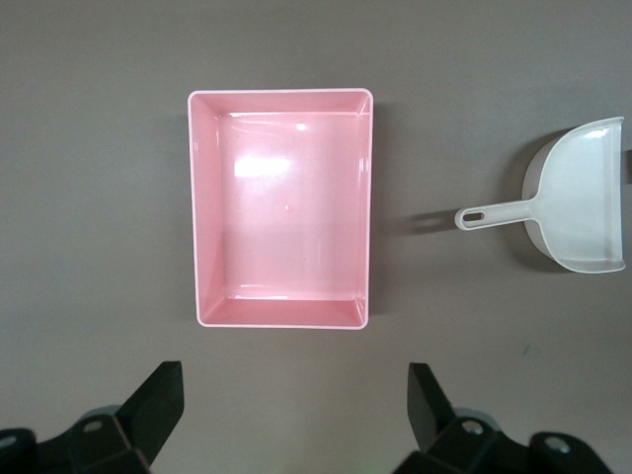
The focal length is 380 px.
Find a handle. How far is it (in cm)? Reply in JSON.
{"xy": [508, 212], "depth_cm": 58.7}
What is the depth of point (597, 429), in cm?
64.7
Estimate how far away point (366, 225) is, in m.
0.532
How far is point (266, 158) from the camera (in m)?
0.604
